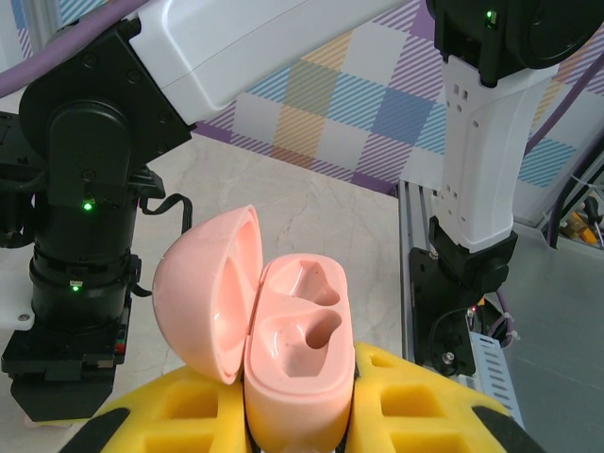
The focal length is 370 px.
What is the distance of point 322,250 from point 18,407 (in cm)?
36.5

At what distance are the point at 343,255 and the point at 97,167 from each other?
395 mm

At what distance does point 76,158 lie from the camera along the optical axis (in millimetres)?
167

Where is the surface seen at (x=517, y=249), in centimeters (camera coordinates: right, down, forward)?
(38.9, 3.8, 64.7)

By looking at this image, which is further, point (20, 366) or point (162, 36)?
point (20, 366)

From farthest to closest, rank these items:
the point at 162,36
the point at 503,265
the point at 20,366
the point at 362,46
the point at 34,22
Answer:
the point at 34,22 → the point at 362,46 → the point at 503,265 → the point at 20,366 → the point at 162,36

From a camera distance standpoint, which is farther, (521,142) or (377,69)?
(377,69)

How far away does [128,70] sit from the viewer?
0.527ft

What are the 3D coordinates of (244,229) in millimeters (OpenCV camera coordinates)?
(-12, 0, 86)

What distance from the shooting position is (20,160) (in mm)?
182

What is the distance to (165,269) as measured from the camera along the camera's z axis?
0.066 meters

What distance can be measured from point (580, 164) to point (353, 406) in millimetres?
778

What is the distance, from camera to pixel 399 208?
66.1 cm

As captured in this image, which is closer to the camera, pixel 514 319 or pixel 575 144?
pixel 514 319

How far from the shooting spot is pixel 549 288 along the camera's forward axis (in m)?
0.580

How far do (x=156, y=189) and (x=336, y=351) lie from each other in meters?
0.185

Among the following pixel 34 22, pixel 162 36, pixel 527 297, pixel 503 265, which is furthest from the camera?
pixel 34 22

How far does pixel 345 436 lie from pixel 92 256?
0.203 m

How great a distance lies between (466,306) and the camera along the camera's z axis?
1.467 feet

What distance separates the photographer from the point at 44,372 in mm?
227

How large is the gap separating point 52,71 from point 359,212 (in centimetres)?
51.2

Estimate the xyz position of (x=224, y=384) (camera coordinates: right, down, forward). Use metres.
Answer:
(-0.013, 0.028, 0.067)

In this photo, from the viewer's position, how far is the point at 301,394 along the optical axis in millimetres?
58
